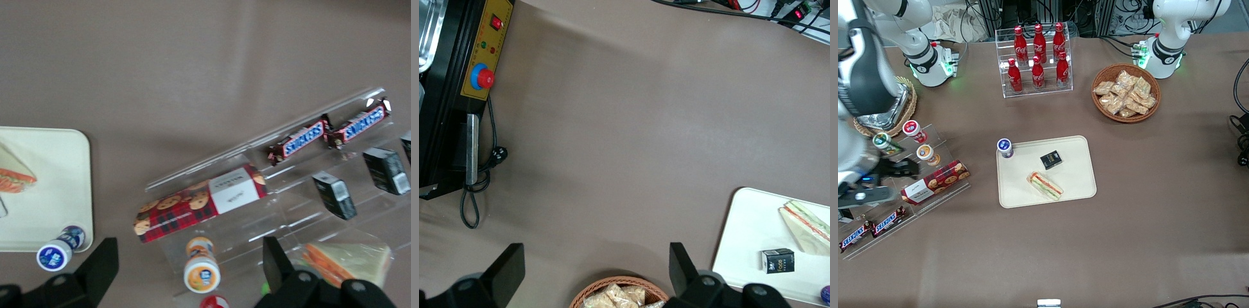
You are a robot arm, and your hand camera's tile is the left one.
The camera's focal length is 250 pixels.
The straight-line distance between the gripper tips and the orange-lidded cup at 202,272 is 254 millimeters.
